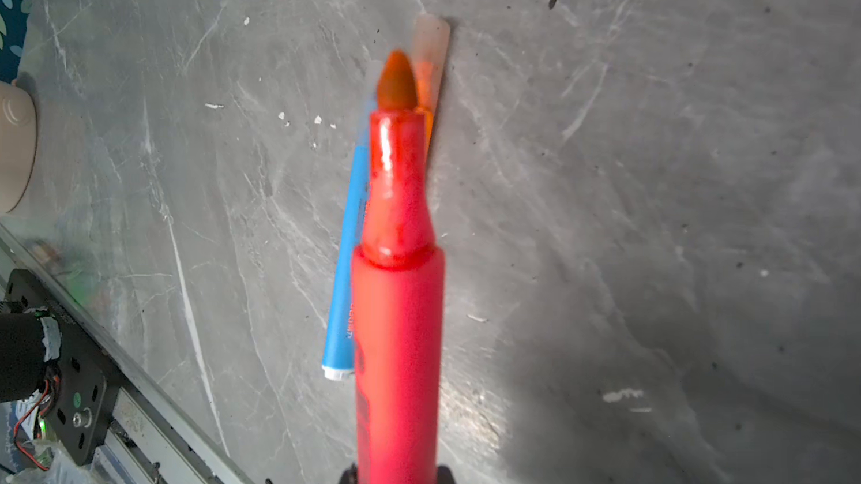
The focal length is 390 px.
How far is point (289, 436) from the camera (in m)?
0.197
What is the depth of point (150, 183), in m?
0.277
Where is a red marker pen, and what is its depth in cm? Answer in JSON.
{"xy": [399, 258], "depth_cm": 5.7}
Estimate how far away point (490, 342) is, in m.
0.151
